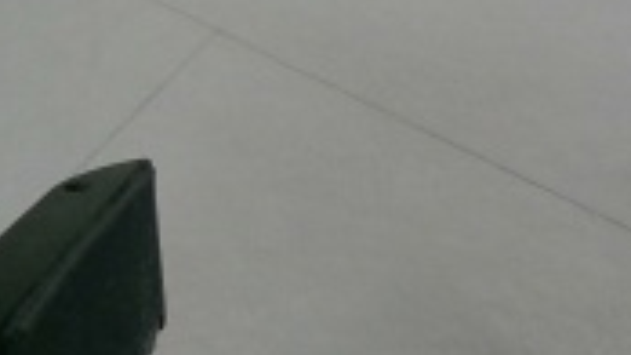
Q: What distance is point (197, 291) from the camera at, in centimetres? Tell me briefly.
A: Measured from the camera, point (197, 291) is 14.4 cm away.
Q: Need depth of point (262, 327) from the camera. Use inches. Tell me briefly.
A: The range from the camera to point (262, 327) is 5.5 in.
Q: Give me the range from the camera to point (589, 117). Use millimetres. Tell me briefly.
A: From where the picture was taken, point (589, 117) is about 161 mm away.
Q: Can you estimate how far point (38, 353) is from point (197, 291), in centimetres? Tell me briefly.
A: The 3D distance between point (197, 291) and point (38, 353) comes to 7.4 cm.
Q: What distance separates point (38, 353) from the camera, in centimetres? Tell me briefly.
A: The camera sees point (38, 353) at a depth of 7.0 cm.
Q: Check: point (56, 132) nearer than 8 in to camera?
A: yes
